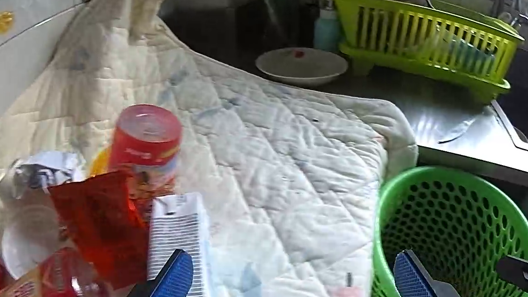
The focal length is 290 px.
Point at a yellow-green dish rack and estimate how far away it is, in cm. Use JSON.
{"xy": [426, 40], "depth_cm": 47.6}
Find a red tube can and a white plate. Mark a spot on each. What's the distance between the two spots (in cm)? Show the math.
Red tube can: pixel (148, 151), depth ≈ 19.1 cm
White plate: pixel (301, 67), depth ≈ 58.2 cm
Offset in the image plane ≈ 24.7 cm
Depth offset = 58.2 − 19.1 = 39.1 cm
Distance = √(offset in the image plane² + depth offset²) = √(24.7² + 39.1²) = 46.2 cm
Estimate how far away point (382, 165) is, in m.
0.37
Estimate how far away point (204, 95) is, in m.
0.45
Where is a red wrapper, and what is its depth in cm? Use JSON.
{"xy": [102, 225], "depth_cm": 19.1}
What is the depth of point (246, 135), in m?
0.39
